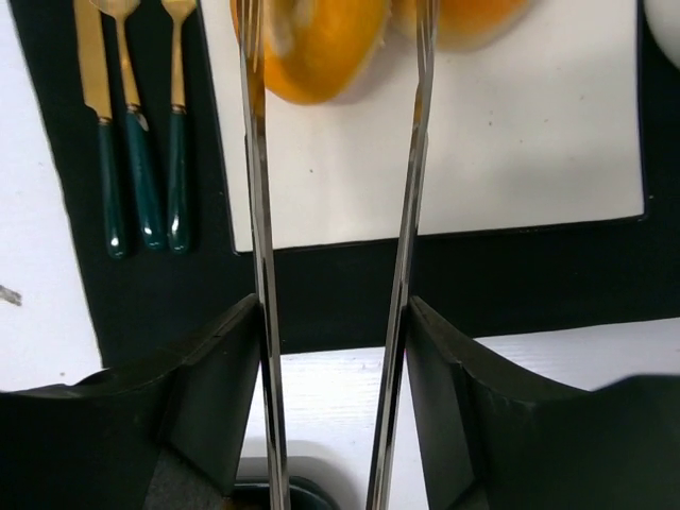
From where the camera stands, is the surface at [449, 468] or the surface at [419, 236] closer? Answer: The surface at [449, 468]
What's the depth to the surface at [663, 141]? No need to be exact. Answer: 20 cm
Say how far the surface at [174, 141] is from the surface at [543, 284]. No need to be exact. Answer: 22 cm
Report the point-to-point distance between the surface at [419, 236] and the surface at [508, 309]. No need to be exact. Answer: 7 cm
What's the z-distance of the surface at [174, 141] from the camera? No need to be exact. Answer: 24 cm
